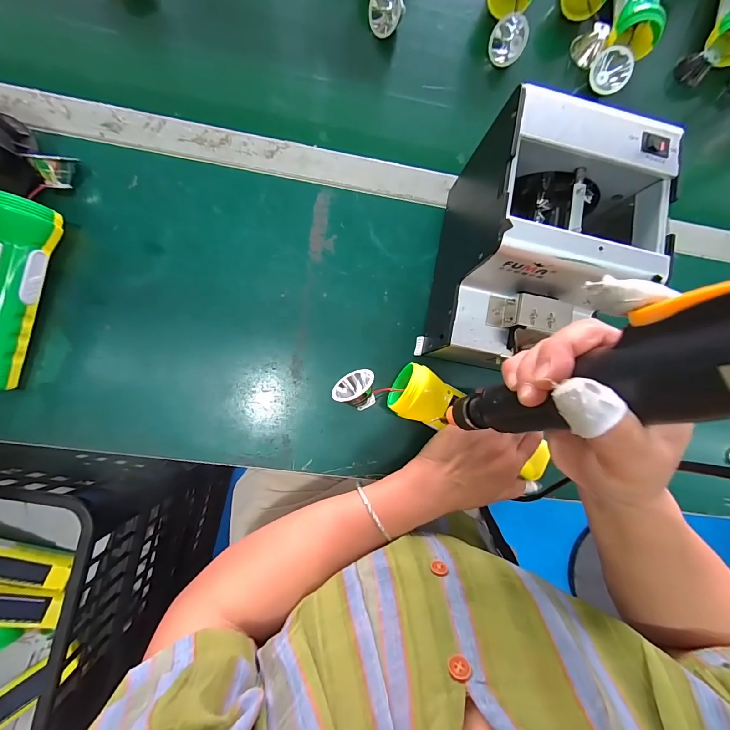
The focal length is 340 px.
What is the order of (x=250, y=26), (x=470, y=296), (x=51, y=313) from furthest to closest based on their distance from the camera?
(x=250, y=26) → (x=51, y=313) → (x=470, y=296)

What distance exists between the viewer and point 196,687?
0.606 ft

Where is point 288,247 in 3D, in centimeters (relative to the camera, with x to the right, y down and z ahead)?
(-7.8, -12.0, 35.0)

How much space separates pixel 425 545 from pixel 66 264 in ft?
1.35

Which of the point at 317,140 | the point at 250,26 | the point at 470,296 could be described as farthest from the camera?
the point at 250,26

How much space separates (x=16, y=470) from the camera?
1.562ft

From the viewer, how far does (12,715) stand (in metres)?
0.45

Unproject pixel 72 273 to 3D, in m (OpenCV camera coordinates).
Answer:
(-0.278, -0.088, 0.322)

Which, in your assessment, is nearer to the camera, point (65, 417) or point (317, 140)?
point (65, 417)

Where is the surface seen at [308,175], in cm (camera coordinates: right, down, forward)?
(-5.9, -19.9, 35.9)

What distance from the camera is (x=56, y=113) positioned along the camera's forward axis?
0.33 metres

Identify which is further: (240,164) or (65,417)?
(240,164)

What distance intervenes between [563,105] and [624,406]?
8.41 inches

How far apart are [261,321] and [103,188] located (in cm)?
20.5

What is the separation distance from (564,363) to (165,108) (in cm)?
55.4

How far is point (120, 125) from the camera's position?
341 mm

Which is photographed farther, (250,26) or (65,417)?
(250,26)

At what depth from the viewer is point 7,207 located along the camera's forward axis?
0.28m

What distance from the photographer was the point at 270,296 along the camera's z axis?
1.133ft

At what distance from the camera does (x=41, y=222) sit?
11.51 inches

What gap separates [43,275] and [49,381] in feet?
0.32

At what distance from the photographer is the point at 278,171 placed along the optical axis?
35.6cm

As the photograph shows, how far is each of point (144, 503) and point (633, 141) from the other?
2.268 feet
